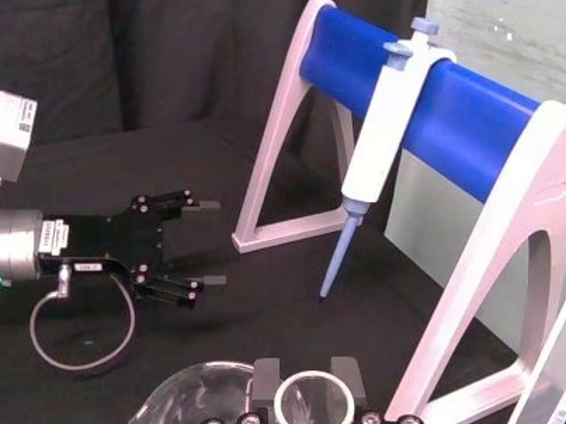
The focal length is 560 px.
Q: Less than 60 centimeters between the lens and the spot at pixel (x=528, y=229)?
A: yep
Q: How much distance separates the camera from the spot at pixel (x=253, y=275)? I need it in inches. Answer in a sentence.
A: The estimated depth of the spot at pixel (x=253, y=275) from the camera is 23.7 inches.
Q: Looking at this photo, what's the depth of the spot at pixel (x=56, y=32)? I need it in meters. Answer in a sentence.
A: Relative to the camera, the spot at pixel (x=56, y=32) sits at a depth of 0.733 meters.
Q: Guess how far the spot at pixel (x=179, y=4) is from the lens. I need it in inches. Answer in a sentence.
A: Measured from the camera, the spot at pixel (x=179, y=4) is 31.4 inches away.
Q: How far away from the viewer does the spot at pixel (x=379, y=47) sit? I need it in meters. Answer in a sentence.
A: The spot at pixel (x=379, y=47) appears at a camera distance of 0.444 meters.
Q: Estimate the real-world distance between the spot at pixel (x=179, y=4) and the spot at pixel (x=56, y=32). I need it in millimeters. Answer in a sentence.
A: A straight line from the spot at pixel (x=179, y=4) to the spot at pixel (x=56, y=32) would be 178 millimeters long.
